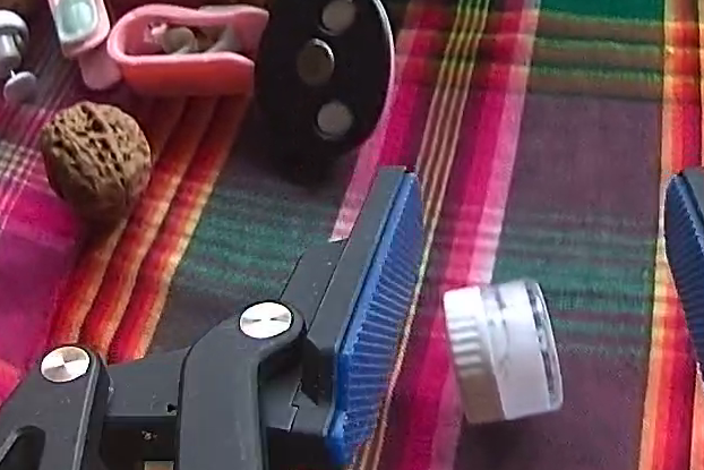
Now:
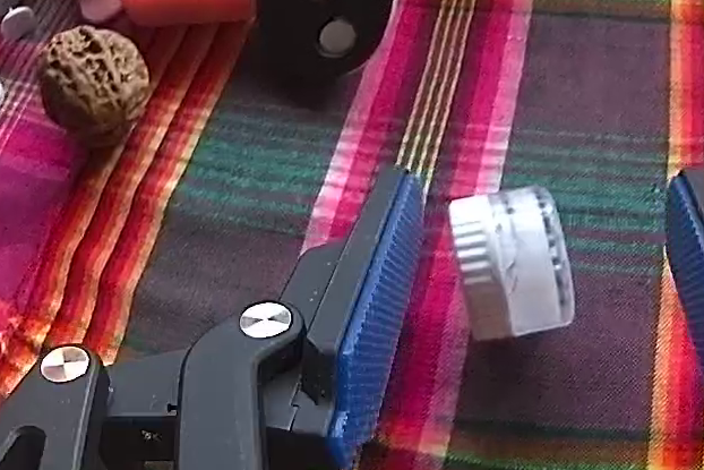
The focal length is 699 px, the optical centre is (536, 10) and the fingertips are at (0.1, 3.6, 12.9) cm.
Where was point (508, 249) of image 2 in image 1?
[500, 343]
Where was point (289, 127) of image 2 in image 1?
[287, 205]
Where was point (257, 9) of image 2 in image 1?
[255, 86]
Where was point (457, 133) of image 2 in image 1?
[452, 215]
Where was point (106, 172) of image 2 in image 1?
[111, 244]
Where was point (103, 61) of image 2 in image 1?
[106, 141]
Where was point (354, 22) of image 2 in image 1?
[351, 104]
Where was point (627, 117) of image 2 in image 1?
[619, 199]
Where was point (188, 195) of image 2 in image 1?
[191, 271]
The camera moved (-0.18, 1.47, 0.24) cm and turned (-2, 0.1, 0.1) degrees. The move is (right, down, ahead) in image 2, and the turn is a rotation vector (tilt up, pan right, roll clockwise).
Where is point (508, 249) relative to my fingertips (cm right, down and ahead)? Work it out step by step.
Same point in image 1: (500, 343)
Lens distortion: too large to triangulate
Depth by eye ≈ 11.2 cm
Right of the camera ≈ -0.5 cm
Down from the camera ≈ 4.0 cm
Offset = (right, down, depth) − fingertips = (-0.5, 4.0, 11.2) − (0.1, 3.6, 12.9) = (-0.6, 0.4, -1.7) cm
Between the fingers? yes
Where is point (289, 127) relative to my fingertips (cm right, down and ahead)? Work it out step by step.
Same point in image 1: (287, 205)
Lens distortion: too large to triangulate
Depth by eye ≈ 15.9 cm
Right of the camera ≈ -6.0 cm
Down from the camera ≈ 2.8 cm
Offset = (right, down, depth) − fingertips = (-6.0, 2.8, 15.9) − (0.1, 3.6, 12.9) = (-6.1, -0.8, 3.0) cm
Between the fingers? no
